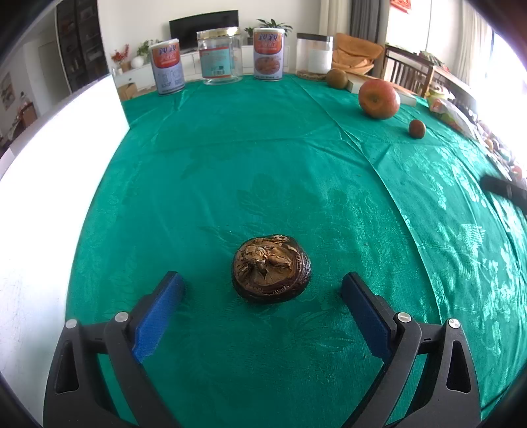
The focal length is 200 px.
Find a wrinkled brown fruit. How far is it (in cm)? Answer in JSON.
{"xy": [271, 268], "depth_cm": 9.3}
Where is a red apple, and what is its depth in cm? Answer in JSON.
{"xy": [379, 99], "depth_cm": 22.0}
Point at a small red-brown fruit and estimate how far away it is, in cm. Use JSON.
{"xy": [417, 128], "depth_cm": 21.7}
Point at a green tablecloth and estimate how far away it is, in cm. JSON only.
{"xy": [263, 171], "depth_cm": 17.2}
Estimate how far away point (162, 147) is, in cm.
20.3
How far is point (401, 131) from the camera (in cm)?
23.9
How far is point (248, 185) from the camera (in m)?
0.162
